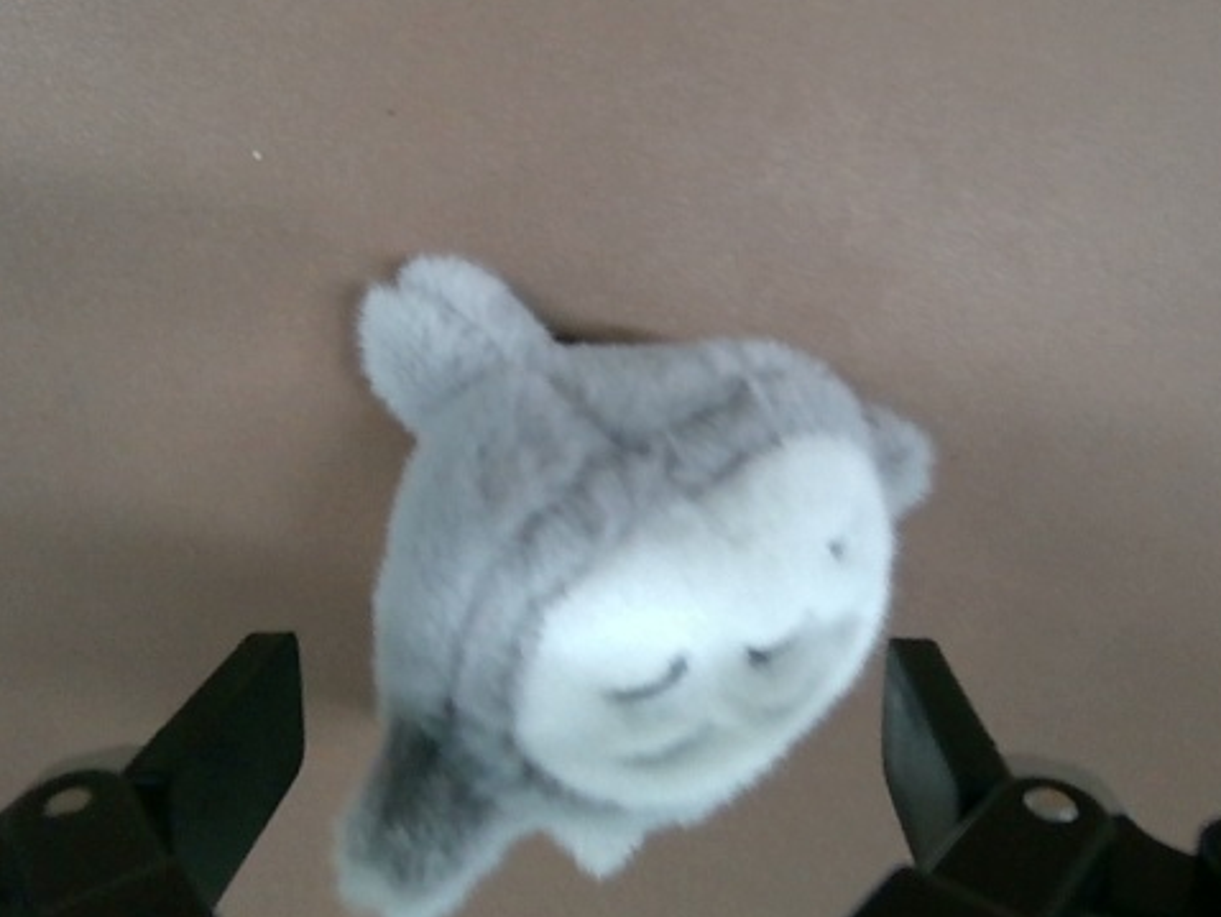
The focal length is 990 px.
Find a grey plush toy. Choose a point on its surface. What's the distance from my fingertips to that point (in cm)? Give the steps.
Where the fingertips would meet: at (592, 694), depth ≈ 16.4 cm
Grey plush toy: at (632, 591), depth ≈ 14.1 cm
Ahead = object depth − fingertip depth = 14.1 − 16.4 = -2.3 cm
Right of the fingertips ≈ 0.7 cm
Down from the fingertips ≈ -2.4 cm
Straight-line distance = √(ahead² + right² + down²) = √((-2.3)² + 0.7² + (-2.4)²) = 3.4 cm
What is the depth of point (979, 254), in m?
0.213
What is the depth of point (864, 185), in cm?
20.6
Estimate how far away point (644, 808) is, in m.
0.155
